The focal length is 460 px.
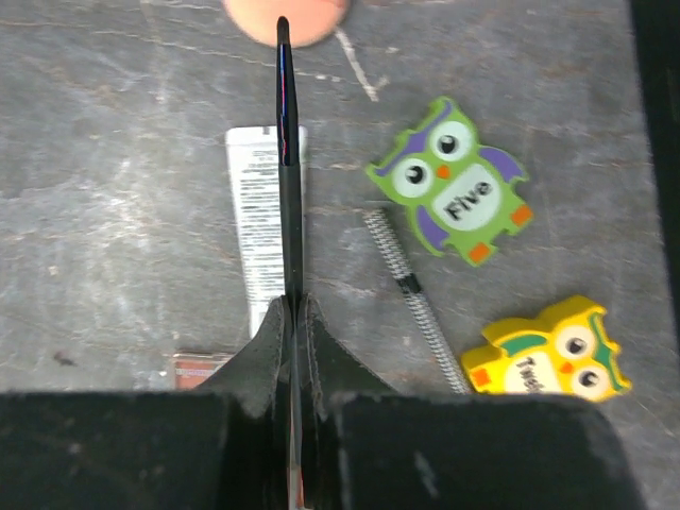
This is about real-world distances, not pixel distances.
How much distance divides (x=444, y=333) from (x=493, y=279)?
0.037 m

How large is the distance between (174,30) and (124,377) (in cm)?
18.2

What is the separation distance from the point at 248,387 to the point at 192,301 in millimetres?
171

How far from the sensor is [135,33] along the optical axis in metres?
0.209

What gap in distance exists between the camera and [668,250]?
23.8cm

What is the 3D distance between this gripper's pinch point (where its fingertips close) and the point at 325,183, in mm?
94

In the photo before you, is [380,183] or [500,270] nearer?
[380,183]

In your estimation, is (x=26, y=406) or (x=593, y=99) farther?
(x=593, y=99)

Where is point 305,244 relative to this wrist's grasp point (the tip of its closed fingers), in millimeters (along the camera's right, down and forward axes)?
(-4, -22, 83)

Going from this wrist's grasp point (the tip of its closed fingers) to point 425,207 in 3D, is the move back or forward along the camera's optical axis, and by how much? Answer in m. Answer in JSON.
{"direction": "forward", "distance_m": 0.064}

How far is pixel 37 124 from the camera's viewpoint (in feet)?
0.706

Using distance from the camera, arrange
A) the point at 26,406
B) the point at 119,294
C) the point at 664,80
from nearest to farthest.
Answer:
the point at 26,406 → the point at 664,80 → the point at 119,294

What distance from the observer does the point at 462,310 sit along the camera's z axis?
24.3 cm

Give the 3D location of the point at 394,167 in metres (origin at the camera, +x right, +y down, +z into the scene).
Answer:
(0.024, -0.039, 0.209)

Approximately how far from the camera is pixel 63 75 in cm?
21.1

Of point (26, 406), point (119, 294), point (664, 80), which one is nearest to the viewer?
point (26, 406)

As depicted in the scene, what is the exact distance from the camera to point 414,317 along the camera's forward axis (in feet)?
0.795

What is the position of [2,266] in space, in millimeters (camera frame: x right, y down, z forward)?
(-179, 6, 228)

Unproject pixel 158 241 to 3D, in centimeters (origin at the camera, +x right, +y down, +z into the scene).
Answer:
(-9.3, -0.7, 22.9)

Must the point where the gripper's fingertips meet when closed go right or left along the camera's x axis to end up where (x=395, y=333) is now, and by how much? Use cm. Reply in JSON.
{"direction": "right", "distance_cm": 4.3}

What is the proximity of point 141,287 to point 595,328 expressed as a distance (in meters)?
0.226

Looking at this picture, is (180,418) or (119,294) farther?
(119,294)

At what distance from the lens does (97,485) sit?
0.095ft

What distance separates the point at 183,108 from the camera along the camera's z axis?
8.53 inches

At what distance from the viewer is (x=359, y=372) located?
8.6cm

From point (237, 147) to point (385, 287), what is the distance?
10.2 centimetres

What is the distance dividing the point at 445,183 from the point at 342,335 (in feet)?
0.305
